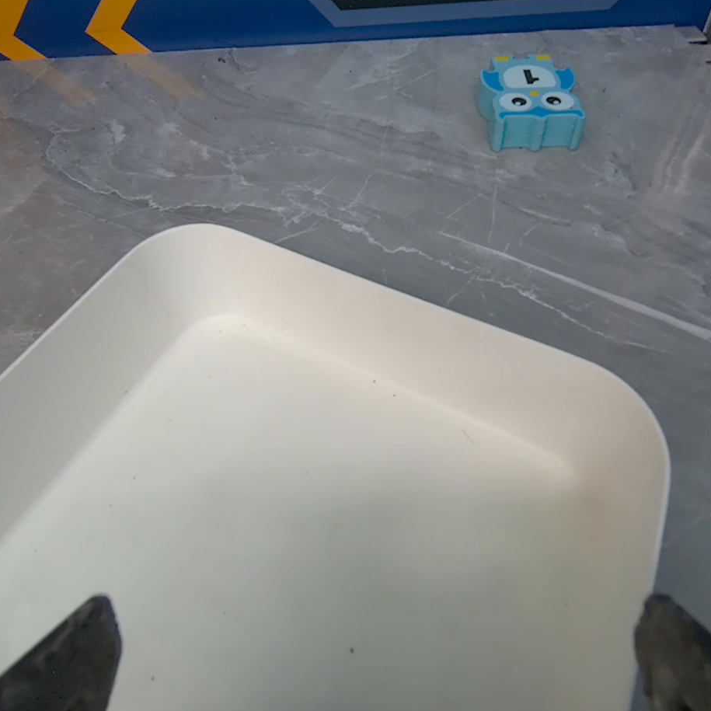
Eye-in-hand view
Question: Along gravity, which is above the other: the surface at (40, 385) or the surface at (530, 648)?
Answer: The surface at (40, 385) is higher.

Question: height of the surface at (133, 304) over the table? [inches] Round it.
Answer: Its height is 1 inch.

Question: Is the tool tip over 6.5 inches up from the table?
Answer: no

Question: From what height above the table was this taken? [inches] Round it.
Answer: The camera is at 7 inches.

